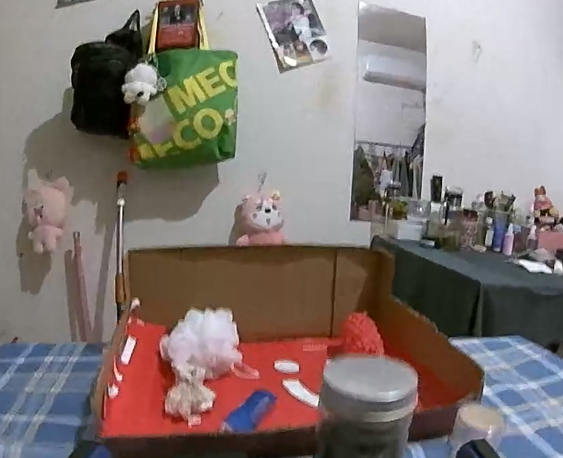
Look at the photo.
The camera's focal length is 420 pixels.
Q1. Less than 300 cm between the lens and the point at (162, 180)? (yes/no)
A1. Yes

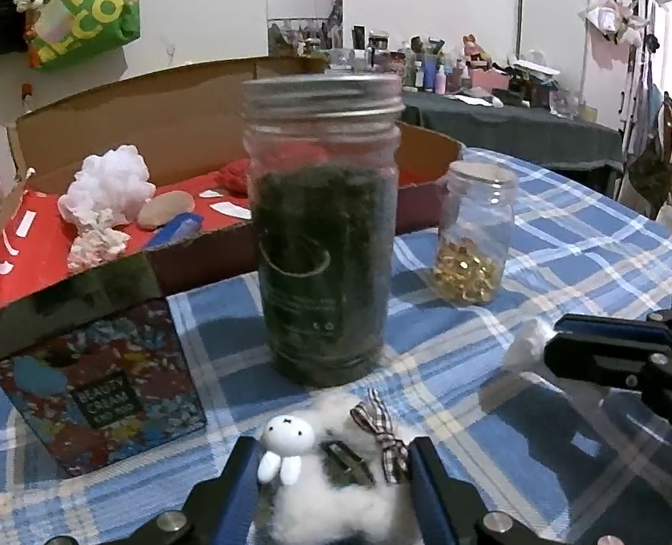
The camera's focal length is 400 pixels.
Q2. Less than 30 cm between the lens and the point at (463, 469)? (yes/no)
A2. Yes

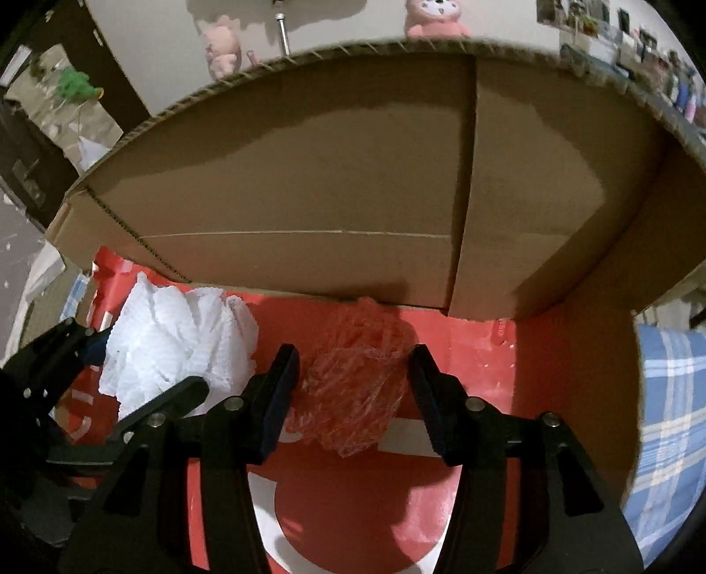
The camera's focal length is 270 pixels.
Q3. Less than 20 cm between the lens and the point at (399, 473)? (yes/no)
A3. Yes

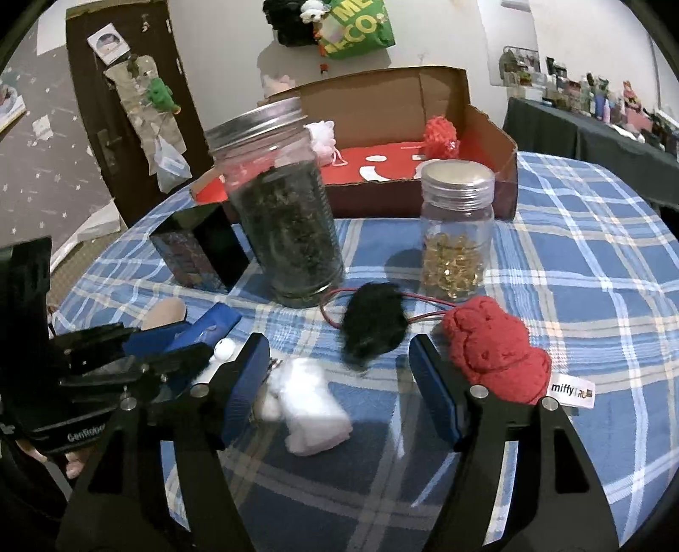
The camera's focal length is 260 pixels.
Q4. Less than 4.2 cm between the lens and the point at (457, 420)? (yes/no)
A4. No

